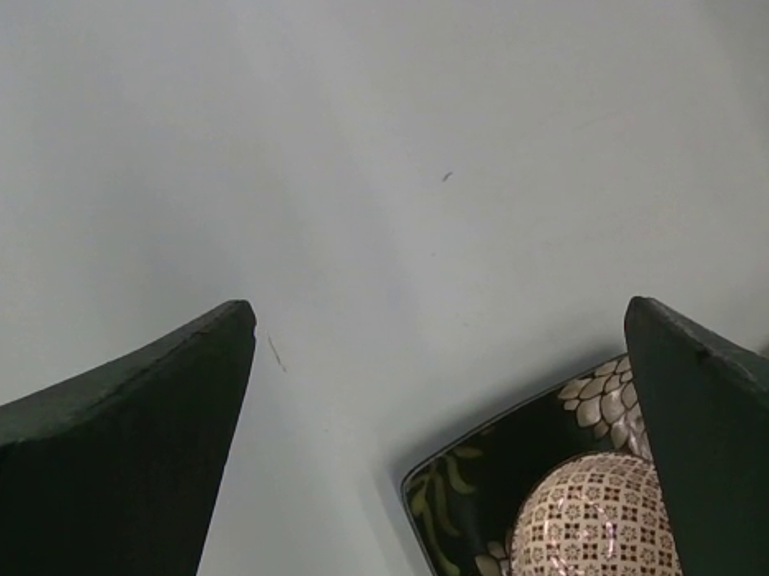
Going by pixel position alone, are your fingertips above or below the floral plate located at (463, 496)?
Above
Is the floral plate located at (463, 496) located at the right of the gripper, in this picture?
Yes
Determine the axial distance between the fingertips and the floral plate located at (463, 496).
4.3 cm
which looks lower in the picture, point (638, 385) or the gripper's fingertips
Point (638, 385)
